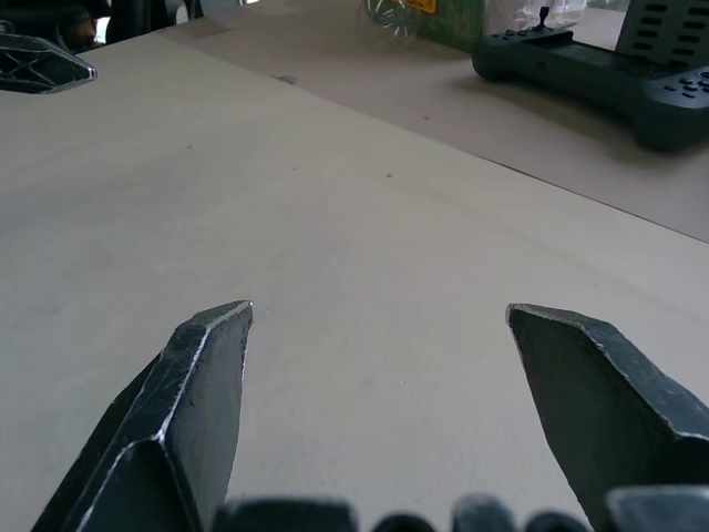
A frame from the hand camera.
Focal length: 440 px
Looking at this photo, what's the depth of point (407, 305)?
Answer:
8.5 inches.
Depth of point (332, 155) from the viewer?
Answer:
13.2 inches.
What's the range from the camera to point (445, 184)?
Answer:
11.5 inches.
